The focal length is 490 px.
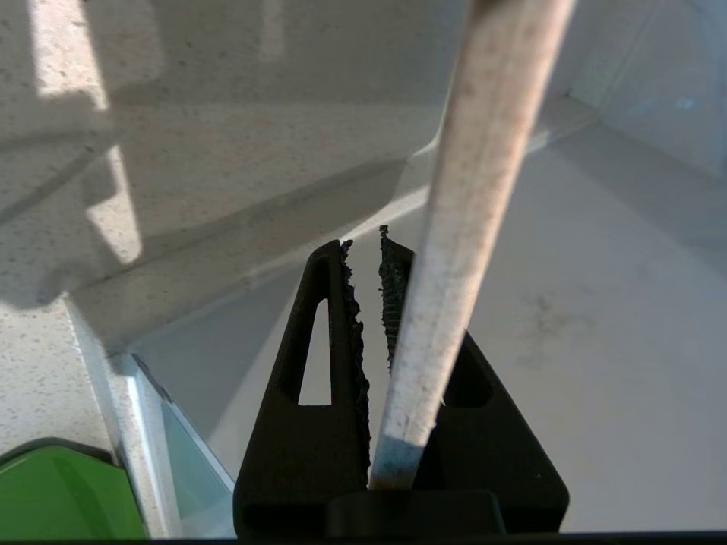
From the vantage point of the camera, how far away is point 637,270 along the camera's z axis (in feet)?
1.442

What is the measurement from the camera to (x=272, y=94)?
0.958 feet

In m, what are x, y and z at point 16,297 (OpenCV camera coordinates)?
(-0.186, 0.014, 0.243)

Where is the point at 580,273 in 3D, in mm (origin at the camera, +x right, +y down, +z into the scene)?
(178, 1, 421)

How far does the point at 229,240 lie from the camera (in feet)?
1.081

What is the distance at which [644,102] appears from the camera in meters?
0.613

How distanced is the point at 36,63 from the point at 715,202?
2.060 ft

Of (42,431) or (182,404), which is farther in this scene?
(42,431)

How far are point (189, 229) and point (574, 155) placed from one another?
0.453m

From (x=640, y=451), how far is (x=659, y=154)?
1.434 ft

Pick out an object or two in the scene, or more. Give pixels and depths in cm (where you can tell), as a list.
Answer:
- board [477, 188]
- green mat [20, 493]: 30.7 cm

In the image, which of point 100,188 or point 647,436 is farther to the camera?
point 647,436

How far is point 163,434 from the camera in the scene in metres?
0.301

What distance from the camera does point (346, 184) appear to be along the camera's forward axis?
402 mm

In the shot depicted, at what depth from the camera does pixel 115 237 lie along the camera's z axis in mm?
268

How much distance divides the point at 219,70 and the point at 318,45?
0.070 meters

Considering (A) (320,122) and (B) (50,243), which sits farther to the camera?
(A) (320,122)

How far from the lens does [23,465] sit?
11.81 inches
